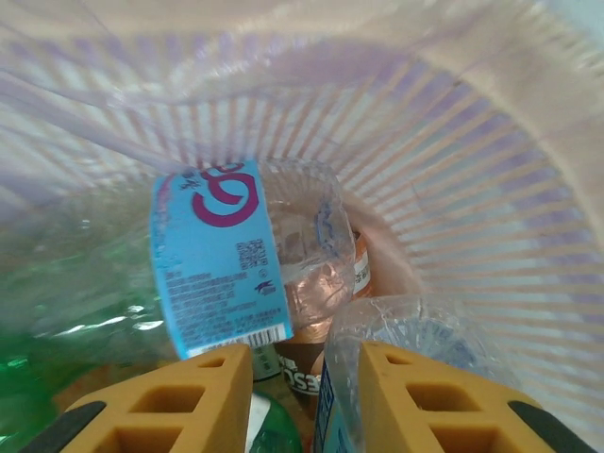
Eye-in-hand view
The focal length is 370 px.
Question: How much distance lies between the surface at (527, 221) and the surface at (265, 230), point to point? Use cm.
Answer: about 8.2 cm

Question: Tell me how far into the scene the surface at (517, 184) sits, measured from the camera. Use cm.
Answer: about 11.4 cm

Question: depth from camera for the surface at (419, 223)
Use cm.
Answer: about 15.6 cm

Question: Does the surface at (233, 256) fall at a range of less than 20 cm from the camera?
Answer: yes

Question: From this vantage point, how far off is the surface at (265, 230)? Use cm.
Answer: about 12.2 cm

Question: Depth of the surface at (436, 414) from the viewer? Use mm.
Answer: about 60 mm

